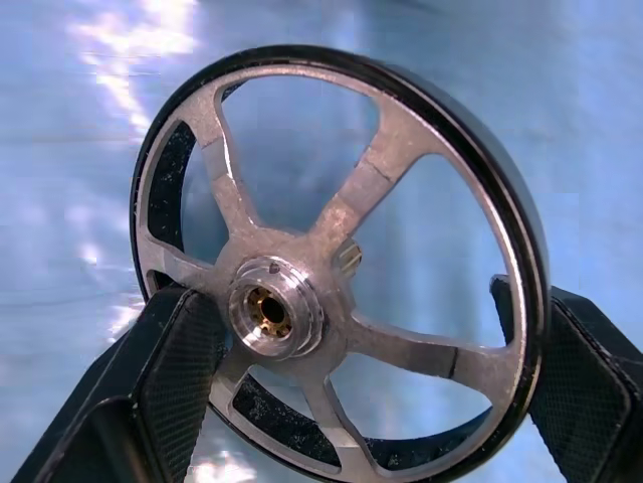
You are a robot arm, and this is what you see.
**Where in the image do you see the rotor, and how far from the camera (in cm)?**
[272, 307], 8.4 cm

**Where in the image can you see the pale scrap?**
not found

